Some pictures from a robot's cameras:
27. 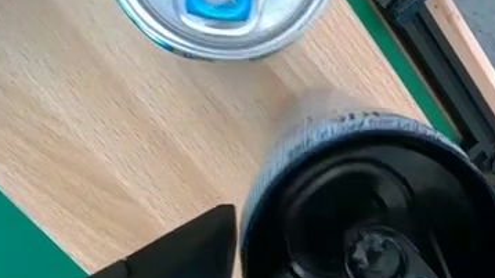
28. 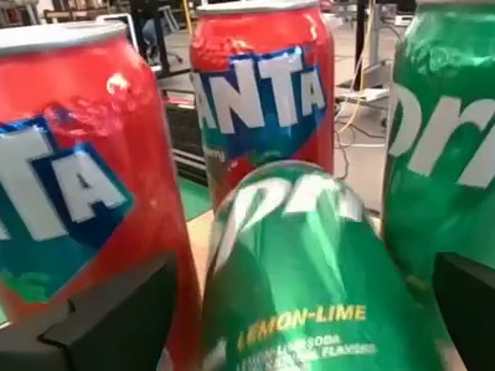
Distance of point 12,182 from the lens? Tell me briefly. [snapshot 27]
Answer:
About 24 centimetres from the camera.
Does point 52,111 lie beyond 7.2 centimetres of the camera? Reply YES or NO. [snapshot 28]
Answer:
YES
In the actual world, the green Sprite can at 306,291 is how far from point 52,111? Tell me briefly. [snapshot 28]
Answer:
I'd say 7 centimetres.
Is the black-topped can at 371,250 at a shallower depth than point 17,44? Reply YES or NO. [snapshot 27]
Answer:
YES
